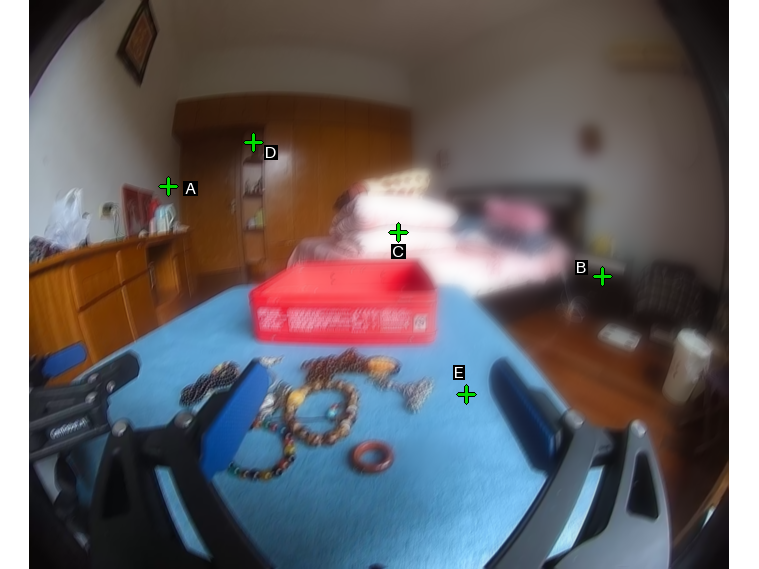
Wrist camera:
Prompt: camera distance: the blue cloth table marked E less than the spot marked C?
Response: Yep

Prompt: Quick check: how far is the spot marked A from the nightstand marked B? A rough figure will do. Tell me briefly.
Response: Close to 15 ft.

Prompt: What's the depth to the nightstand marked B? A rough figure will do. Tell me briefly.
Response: I'd estimate 5 ft.

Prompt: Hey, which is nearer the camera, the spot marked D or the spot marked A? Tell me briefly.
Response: The spot marked A, I think.

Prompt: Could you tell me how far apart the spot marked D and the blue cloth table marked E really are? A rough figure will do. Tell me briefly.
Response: roughly 13 ft

